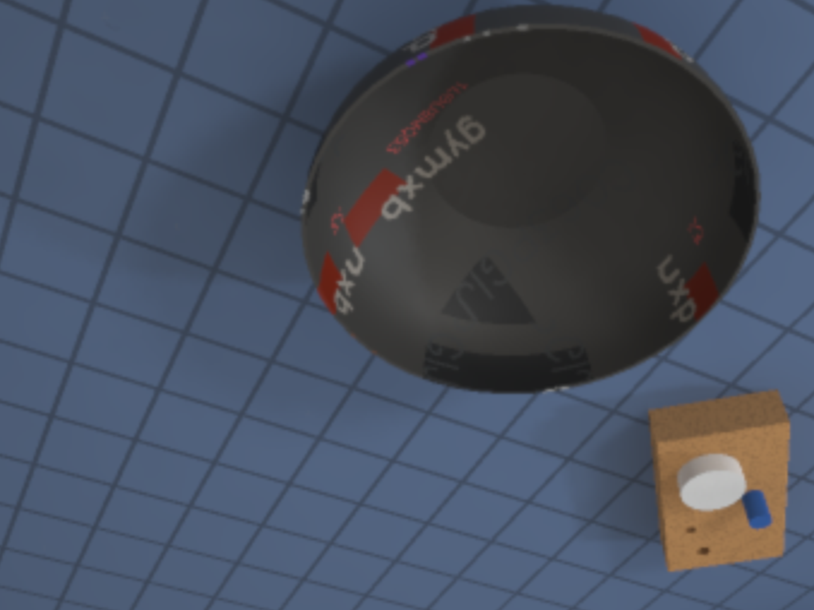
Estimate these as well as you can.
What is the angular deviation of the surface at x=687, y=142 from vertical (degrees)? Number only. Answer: 48
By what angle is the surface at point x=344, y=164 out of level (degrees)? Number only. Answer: 48
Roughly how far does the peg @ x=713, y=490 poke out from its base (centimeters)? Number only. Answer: 0.8
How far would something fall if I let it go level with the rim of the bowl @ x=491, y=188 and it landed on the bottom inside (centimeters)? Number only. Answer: 3.9
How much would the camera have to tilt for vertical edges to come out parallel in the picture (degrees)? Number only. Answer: 48
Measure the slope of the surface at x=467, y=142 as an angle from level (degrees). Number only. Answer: 0
